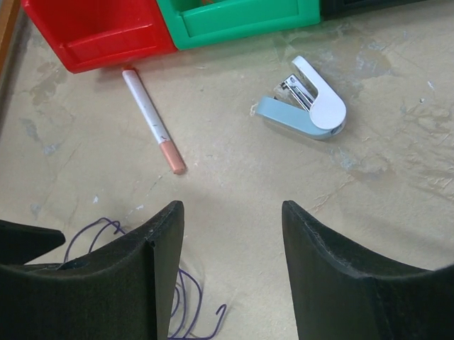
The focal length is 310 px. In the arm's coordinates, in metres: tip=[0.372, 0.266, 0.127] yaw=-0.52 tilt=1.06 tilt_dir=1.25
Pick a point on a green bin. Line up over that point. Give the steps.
Green bin: pixel (203, 23)
Spot straight below the gripper: (278, 209)
Error right in the image ≈ -0.048 m
Error up in the image ≈ 0.148 m
Image right, in the arm's axes = (cos(yaw), sin(yaw)) = (cos(-0.52), sin(-0.52)) = (0.868, -0.497)
Image up, in the arm's axes = (-sin(yaw), cos(yaw)) = (0.497, 0.868)
Move = error right × image right + error up × image up = -0.048 × (0.868, -0.497) + 0.148 × (0.497, 0.868) = (0.032, 0.152) m
Target = tip + move = (0.372, 0.266) + (0.032, 0.152) = (0.404, 0.418) m
Distance to move = √(0.032² + 0.152²) = 0.155 m
Lined up before the move (within 0.02 m)? 0.155 ≥ 0.02, so no
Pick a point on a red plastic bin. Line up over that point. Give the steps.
Red plastic bin: pixel (111, 45)
Spot straight below the gripper: (278, 209)
Error right in the image ≈ -0.140 m
Error up in the image ≈ 0.147 m
Image right, in the arm's axes = (cos(yaw), sin(yaw)) = (cos(-0.52), sin(-0.52)) = (0.868, -0.497)
Image up, in the arm's axes = (-sin(yaw), cos(yaw)) = (0.497, 0.868)
Move = error right × image right + error up × image up = -0.140 × (0.868, -0.497) + 0.147 × (0.497, 0.868) = (-0.048, 0.197) m
Target = tip + move = (0.372, 0.266) + (-0.048, 0.197) = (0.324, 0.463) m
Distance to move = √((-0.048)² + 0.197²) = 0.203 m
Lined up before the move (within 0.02 m)? 0.203 ≥ 0.02, so no
